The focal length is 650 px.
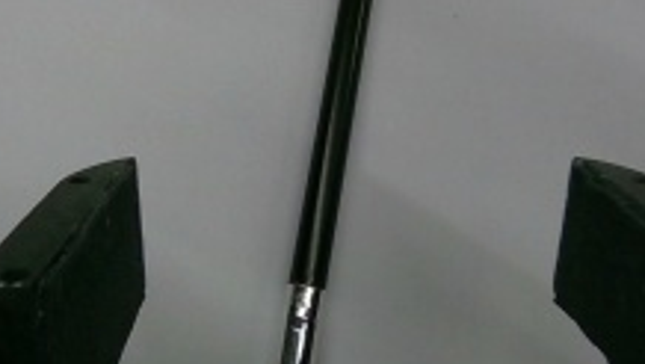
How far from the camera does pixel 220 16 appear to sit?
0.478ft

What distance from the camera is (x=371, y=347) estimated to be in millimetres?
130

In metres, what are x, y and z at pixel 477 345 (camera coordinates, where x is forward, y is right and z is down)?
(0.132, 0.031, 0.033)

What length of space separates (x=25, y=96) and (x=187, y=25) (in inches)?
1.54

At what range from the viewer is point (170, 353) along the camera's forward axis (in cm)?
12.7

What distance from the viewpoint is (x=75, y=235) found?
2.87 inches

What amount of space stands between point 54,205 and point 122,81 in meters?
0.07

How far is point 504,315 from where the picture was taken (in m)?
0.13

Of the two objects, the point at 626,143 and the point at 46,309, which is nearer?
the point at 46,309

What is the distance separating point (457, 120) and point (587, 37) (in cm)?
3.9

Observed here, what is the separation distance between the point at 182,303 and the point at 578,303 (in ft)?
0.24

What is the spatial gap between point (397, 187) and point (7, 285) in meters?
0.09

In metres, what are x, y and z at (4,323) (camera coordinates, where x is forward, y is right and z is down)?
(0.063, -0.032, 0.014)

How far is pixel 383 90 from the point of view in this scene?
0.474 ft

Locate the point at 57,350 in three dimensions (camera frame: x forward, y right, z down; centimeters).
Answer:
(6.7, -2.8, 1.8)

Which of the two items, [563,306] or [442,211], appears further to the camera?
[442,211]

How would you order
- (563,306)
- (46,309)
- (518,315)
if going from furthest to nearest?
(518,315), (563,306), (46,309)

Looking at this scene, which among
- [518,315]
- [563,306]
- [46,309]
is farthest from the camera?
[518,315]

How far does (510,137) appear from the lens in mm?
144

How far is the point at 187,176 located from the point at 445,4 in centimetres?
7.2

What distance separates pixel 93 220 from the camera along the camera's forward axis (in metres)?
0.08

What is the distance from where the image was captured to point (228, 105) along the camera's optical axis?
0.14 m
